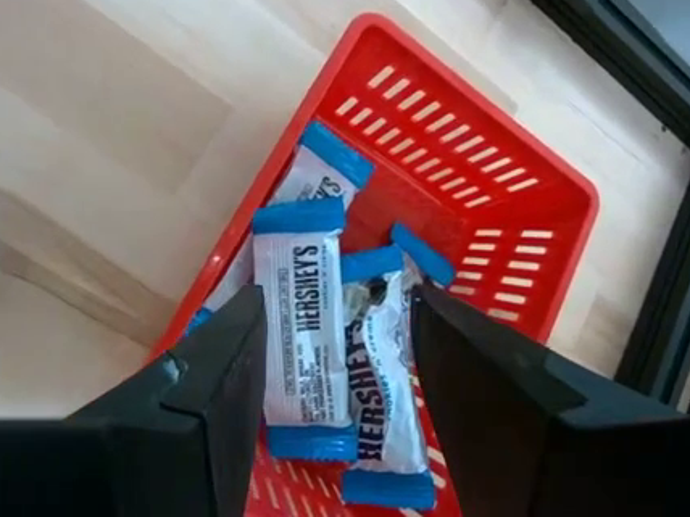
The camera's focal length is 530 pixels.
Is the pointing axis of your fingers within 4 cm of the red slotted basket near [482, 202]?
No.
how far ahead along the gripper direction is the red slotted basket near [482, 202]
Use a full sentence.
Only counting the approach direction, the red slotted basket near [482, 202] is forward of the fingertip plane by 116 mm.
